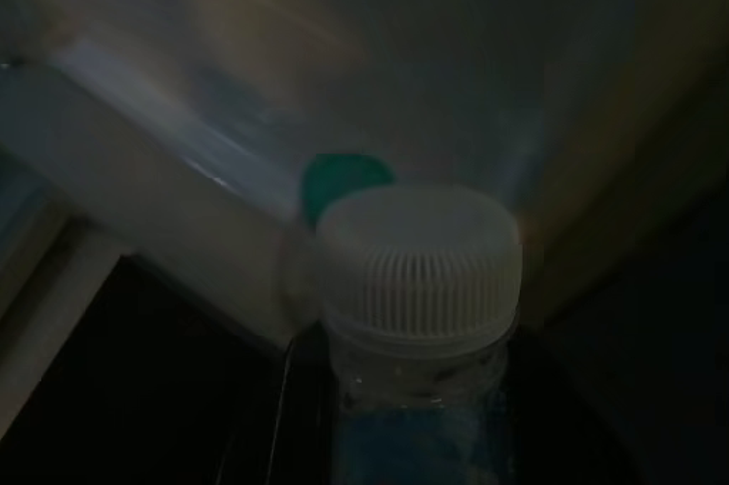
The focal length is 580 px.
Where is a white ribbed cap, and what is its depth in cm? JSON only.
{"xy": [420, 263], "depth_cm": 6.9}
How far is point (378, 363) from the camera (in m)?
0.074
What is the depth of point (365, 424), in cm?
7.5
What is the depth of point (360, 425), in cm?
7.5
